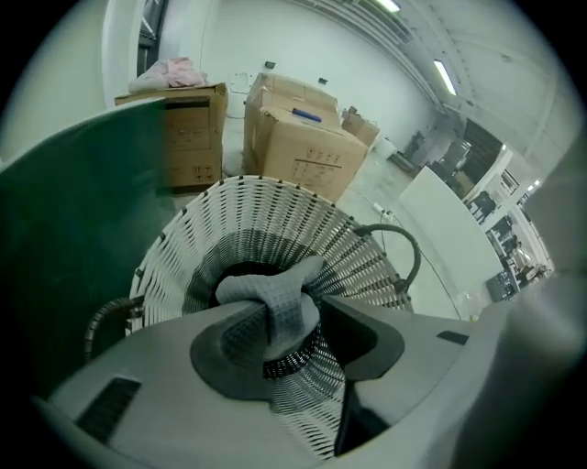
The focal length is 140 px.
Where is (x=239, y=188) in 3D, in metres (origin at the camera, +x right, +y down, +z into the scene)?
(-0.108, -0.087, 0.260)

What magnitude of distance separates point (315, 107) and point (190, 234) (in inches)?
40.90

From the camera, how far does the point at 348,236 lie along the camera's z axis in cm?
27.2

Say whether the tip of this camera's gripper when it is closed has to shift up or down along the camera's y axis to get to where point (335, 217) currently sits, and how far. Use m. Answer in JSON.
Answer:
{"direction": "up", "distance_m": 0.081}

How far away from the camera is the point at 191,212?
0.184m

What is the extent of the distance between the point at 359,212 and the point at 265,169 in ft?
2.817

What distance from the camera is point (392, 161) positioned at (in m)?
3.839

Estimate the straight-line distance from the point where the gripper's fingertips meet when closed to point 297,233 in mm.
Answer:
226

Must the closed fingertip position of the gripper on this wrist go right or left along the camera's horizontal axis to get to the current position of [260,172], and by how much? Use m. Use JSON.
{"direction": "left", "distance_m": 0.178}

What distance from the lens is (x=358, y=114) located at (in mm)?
2578

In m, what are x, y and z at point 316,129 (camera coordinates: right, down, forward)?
(0.098, -0.442, 0.517)

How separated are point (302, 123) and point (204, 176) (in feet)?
1.851

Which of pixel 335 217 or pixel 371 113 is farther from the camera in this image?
pixel 371 113

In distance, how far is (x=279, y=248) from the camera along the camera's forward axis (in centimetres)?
37.3

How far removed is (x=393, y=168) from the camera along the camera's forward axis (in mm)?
3079

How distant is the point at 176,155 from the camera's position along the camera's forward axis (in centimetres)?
47.9

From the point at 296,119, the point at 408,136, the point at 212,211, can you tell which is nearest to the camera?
the point at 212,211

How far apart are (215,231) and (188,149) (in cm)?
54.1

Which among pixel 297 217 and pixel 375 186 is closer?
pixel 297 217

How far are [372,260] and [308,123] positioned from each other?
25.74 inches

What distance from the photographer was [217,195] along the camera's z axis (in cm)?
22.9

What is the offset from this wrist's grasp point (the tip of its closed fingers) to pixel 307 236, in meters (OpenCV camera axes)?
(0.024, -0.041, 0.214)

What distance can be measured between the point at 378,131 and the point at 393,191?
6.658ft

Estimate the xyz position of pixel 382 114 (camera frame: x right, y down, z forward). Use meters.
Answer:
(2.522, -3.322, 2.830)

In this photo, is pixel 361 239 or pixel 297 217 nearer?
pixel 361 239

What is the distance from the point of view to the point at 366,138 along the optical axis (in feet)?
8.824

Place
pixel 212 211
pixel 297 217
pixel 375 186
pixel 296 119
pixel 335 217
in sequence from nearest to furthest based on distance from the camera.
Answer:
pixel 212 211 → pixel 335 217 → pixel 297 217 → pixel 296 119 → pixel 375 186
